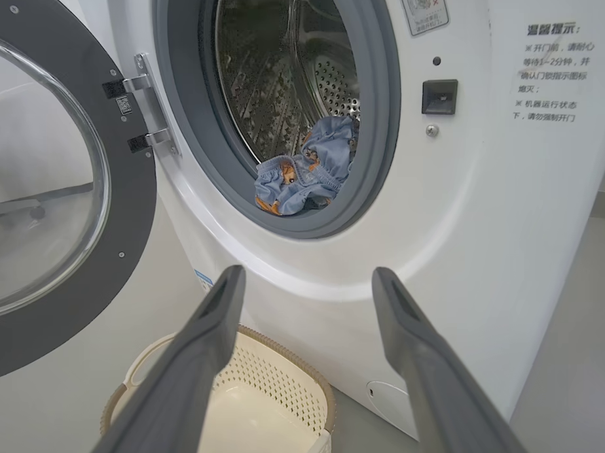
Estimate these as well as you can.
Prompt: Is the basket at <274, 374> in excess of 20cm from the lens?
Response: yes

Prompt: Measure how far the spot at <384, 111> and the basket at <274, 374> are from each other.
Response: ~37.6cm

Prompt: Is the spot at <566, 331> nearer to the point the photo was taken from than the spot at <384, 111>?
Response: no

